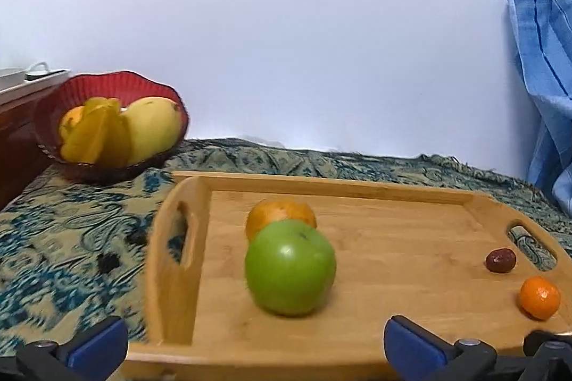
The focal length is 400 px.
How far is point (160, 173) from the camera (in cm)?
45.3
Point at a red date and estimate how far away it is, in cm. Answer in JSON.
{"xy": [501, 261], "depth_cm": 31.4}
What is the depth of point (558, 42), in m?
0.606
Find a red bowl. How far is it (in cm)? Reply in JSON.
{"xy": [85, 87], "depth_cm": 55.7}
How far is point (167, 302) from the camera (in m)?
0.237
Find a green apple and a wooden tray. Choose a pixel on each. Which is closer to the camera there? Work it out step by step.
Green apple: at (290, 268), depth ≈ 23.7 cm
Wooden tray: at (409, 249), depth ≈ 34.9 cm
Depths: 23.7 < 34.9
Closer: green apple
